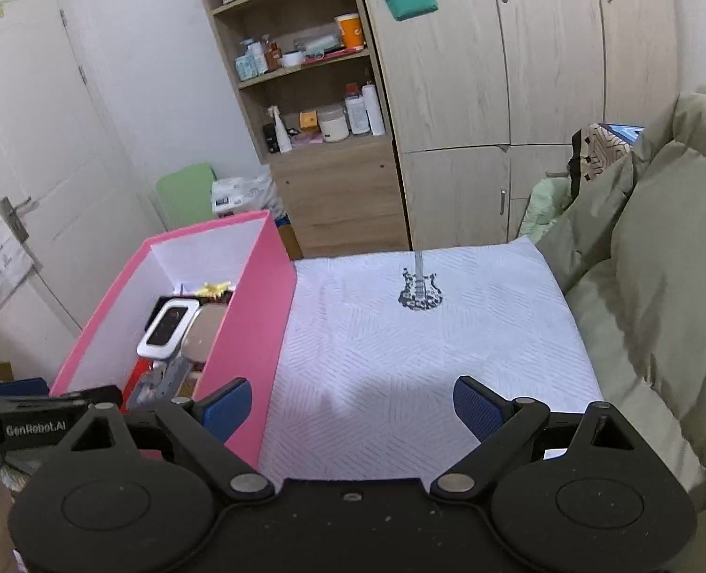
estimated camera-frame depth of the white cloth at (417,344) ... 35 centimeters
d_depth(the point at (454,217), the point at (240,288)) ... 96 centimeters
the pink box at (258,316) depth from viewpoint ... 33 centimeters
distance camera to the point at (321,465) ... 27 centimeters
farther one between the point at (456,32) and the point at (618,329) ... the point at (456,32)
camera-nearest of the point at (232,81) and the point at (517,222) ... the point at (232,81)
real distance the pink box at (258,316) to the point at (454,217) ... 108 centimeters
